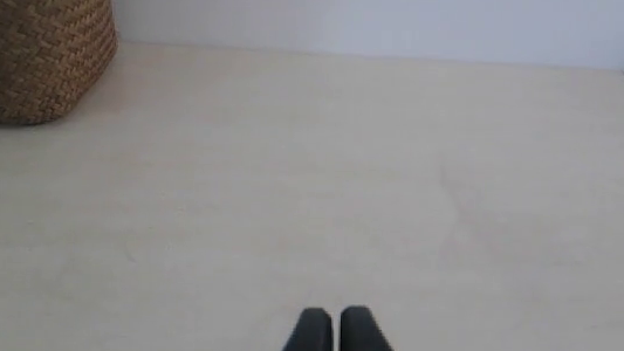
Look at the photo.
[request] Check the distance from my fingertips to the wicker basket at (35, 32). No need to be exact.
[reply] 43 centimeters from the fingertips.
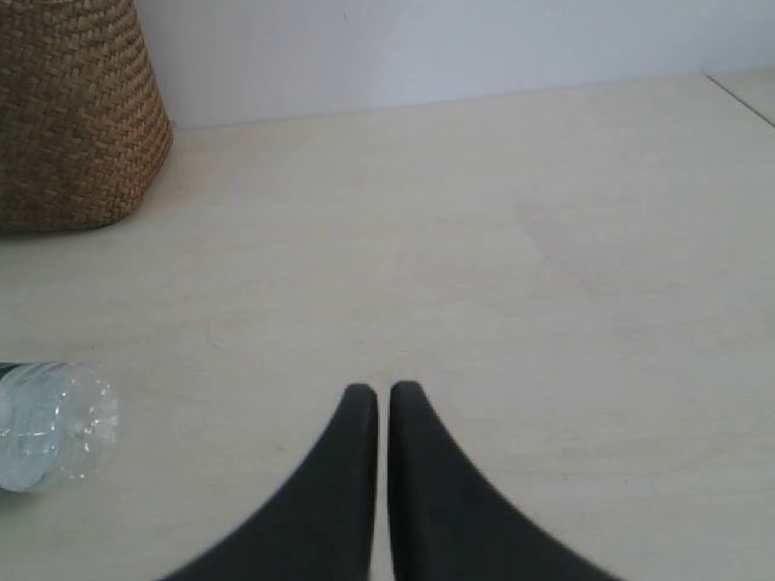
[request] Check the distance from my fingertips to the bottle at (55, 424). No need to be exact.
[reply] 24 centimeters from the fingertips.
